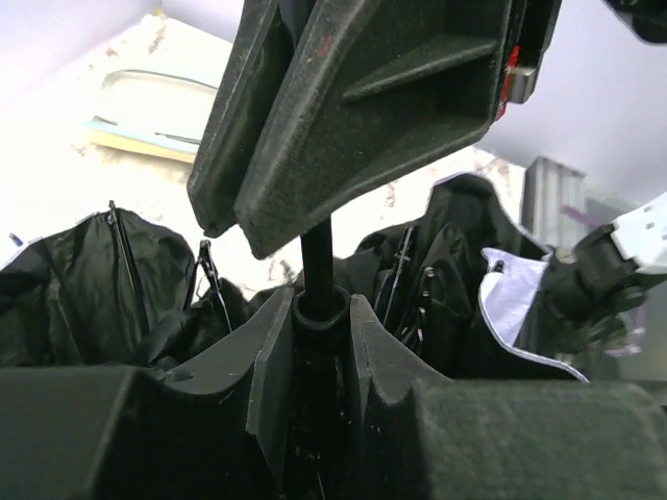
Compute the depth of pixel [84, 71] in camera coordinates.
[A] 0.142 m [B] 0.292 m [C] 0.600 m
C
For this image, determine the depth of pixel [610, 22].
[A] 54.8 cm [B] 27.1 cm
A
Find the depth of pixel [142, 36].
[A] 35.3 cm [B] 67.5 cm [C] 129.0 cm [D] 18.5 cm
B
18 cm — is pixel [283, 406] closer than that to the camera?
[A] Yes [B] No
A
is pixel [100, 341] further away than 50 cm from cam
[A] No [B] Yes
A
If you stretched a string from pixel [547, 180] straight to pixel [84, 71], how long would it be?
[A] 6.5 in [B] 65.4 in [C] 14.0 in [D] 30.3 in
D
